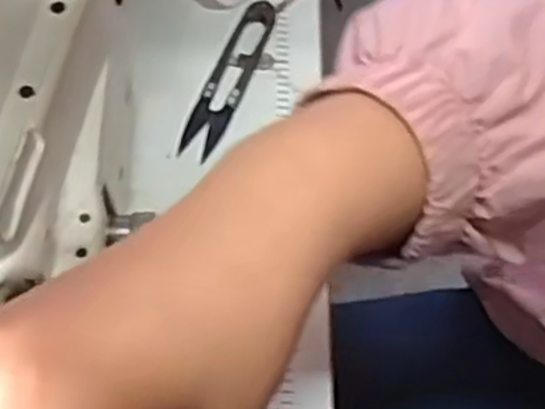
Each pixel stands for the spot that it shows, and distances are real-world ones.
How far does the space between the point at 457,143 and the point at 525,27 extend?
0.157 feet

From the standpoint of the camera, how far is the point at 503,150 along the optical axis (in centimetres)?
28.4

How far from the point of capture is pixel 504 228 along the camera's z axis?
30.5 centimetres

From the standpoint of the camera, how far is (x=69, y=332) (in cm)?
20.2

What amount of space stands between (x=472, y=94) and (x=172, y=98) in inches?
9.12

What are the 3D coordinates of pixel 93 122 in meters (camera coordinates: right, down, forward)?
(-0.075, -0.034, 0.366)

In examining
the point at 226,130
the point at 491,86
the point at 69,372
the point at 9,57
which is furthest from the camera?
the point at 226,130

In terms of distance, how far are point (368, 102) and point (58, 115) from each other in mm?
134

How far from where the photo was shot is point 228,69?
0.47 metres

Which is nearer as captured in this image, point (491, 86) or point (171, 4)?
point (491, 86)

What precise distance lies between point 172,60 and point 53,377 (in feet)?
1.03

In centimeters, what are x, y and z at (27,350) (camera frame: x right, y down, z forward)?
(-5.6, 3.3, 19.8)

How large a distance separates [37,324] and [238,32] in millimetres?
306

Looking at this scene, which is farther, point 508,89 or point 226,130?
point 226,130

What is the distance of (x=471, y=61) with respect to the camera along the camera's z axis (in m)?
0.28

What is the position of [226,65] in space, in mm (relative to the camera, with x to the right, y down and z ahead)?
(-25, -76, 474)

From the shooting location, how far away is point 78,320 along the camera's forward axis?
205 millimetres

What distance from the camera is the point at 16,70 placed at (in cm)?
32.7

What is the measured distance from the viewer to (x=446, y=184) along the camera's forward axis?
271 mm

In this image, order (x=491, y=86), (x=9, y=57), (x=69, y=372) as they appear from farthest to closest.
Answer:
(x=9, y=57) > (x=491, y=86) > (x=69, y=372)

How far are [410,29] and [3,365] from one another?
177mm

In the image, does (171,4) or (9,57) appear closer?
(9,57)

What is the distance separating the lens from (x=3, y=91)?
0.32 m
